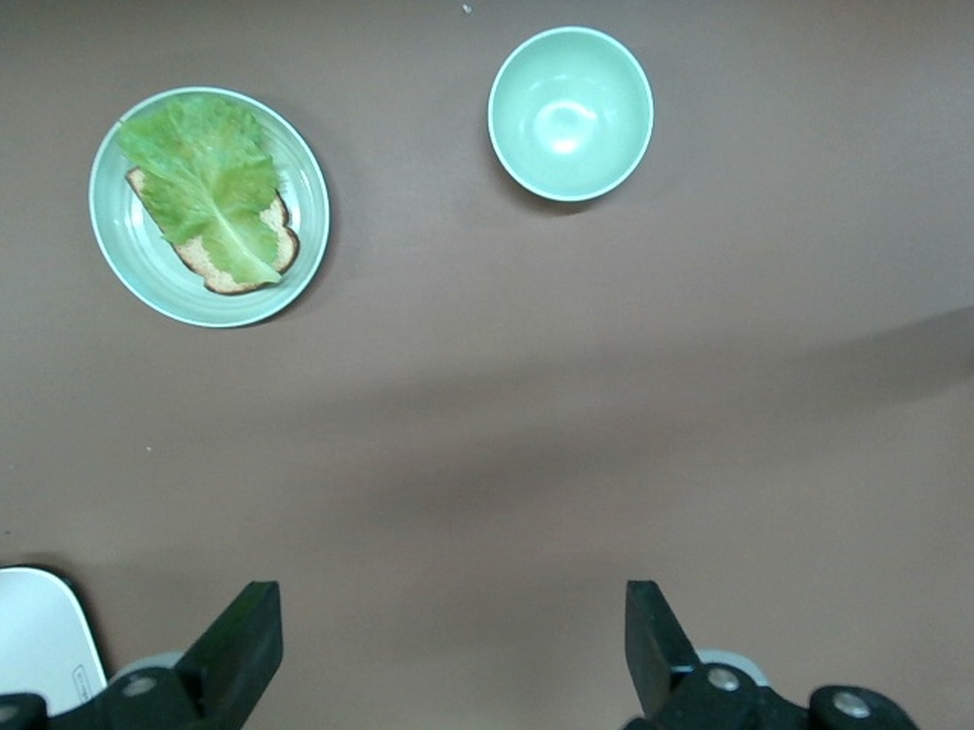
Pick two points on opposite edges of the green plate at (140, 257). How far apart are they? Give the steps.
Real size ≈ 20.0 cm
Opposite edges: (90, 206), (329, 206)
Apparent size = 329 - 90 = 239 px
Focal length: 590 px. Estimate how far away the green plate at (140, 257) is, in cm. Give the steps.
Depth = focal length × real size / apparent size = 590 × 20.0 / 239 = 49.4 cm
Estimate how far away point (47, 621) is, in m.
0.53
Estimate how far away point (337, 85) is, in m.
0.51
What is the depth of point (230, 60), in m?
0.51
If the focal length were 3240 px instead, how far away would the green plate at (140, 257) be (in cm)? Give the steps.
Depth = focal length × real size / apparent size = 3240 × 20.0 / 239 = 271.1 cm
